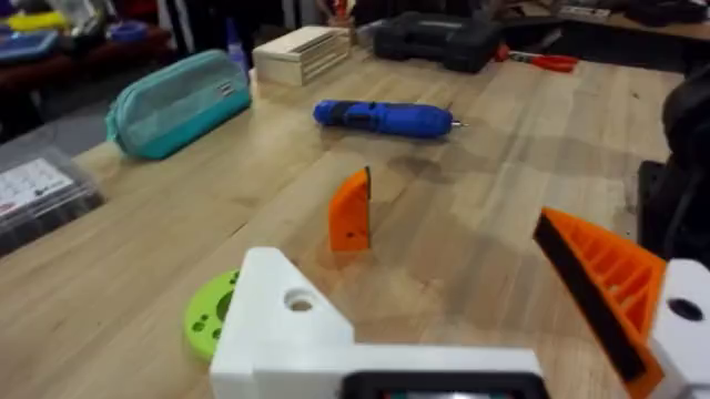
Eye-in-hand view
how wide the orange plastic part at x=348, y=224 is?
3.9 cm

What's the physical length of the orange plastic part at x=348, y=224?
7.8 cm

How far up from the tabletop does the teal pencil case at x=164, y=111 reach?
9.1 cm

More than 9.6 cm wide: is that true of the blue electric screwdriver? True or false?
false

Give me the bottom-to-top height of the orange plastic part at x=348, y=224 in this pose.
7.7 cm

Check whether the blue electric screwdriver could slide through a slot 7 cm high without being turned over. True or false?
true

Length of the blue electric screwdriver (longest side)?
22.6 cm

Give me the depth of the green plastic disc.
33.5 cm

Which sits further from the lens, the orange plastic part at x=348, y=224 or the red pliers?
the red pliers

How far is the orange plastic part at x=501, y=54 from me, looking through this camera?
84.3 cm

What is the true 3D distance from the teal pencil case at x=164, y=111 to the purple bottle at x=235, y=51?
23.0 cm

